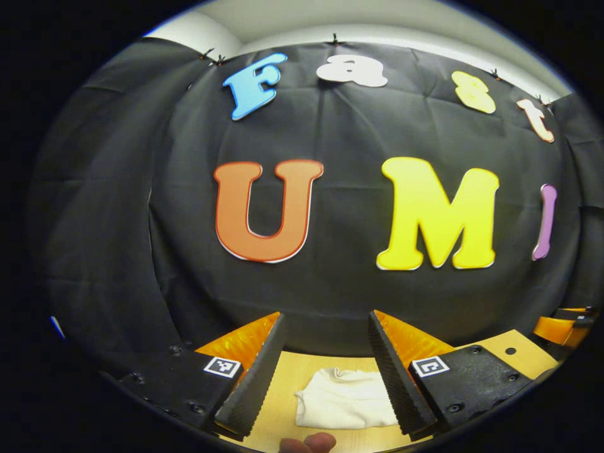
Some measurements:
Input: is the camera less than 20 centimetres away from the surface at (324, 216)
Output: no
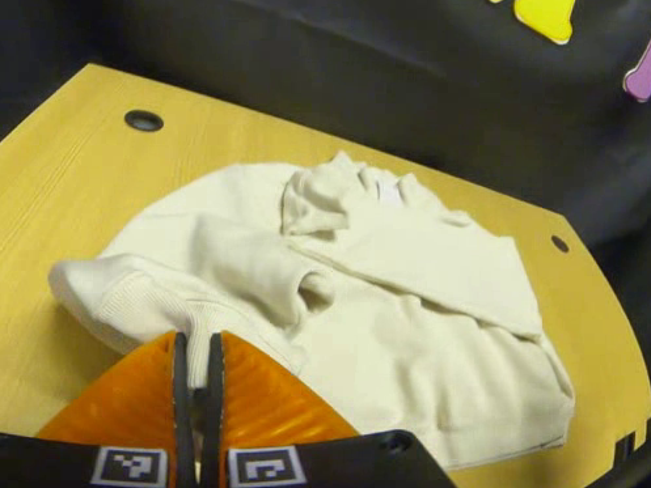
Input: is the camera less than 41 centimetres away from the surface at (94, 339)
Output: yes
